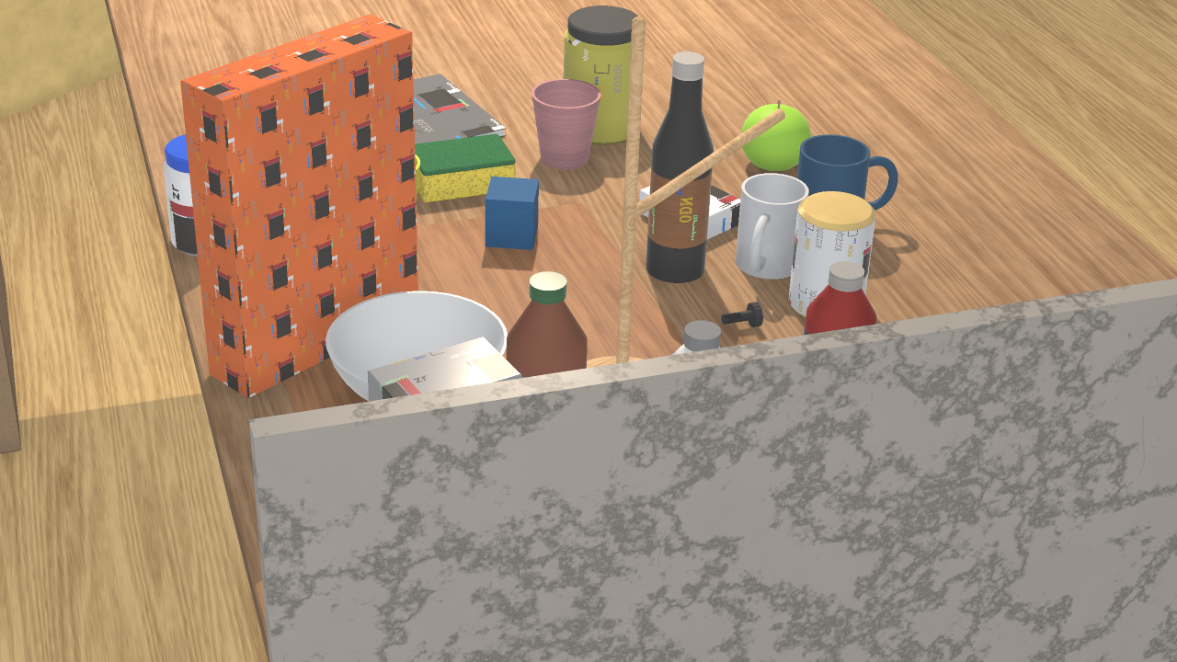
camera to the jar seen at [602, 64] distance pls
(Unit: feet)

roughly 6.6 ft

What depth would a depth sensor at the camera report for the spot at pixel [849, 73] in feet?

roughly 7.4 ft

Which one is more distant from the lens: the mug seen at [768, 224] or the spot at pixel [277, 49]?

the mug seen at [768, 224]

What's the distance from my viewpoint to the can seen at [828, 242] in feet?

roughly 5.6 ft

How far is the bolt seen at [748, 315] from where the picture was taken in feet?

roughly 5.7 ft

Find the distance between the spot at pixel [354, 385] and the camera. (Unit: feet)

roughly 5.2 ft

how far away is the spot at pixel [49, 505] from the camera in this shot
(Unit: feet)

roughly 9.7 ft

